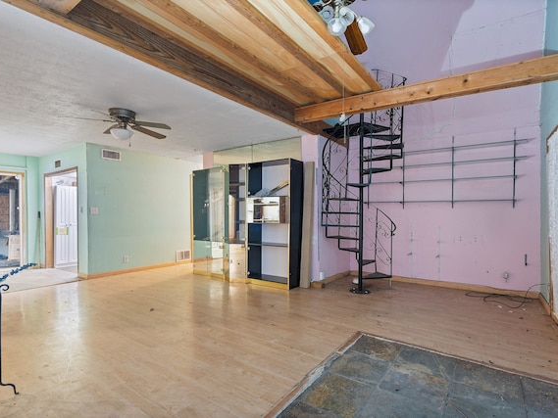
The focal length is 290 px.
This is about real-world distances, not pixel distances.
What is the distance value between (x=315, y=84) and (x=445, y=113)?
262 cm

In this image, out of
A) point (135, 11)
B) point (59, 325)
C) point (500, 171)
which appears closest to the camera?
point (135, 11)

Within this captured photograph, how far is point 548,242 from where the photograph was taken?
11.4ft

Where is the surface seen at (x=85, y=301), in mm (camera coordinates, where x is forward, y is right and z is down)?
(4251, -2735, 1309)

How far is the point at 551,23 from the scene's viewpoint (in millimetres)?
3207

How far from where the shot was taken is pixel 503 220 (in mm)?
4286

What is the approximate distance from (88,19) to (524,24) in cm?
489

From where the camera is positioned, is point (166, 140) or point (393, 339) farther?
point (166, 140)

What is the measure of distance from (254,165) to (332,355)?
12.2ft

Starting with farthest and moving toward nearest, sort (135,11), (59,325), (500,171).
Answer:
(500,171)
(59,325)
(135,11)

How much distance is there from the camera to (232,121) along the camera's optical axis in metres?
4.23

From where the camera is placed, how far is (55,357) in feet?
8.50

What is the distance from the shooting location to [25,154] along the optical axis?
21.6 ft

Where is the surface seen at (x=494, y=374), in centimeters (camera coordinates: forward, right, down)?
(215, 165, 127)

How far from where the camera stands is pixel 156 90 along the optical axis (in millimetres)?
3144

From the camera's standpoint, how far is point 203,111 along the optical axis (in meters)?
3.80

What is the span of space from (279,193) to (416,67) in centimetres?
297

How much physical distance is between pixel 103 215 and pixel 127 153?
1.39 metres

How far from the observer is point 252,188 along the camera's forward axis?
5362mm

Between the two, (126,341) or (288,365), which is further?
(126,341)

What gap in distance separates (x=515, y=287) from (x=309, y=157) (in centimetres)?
374

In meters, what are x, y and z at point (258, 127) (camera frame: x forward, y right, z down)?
(4.54, -0.31, -1.27)

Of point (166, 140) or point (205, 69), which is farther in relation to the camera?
point (166, 140)
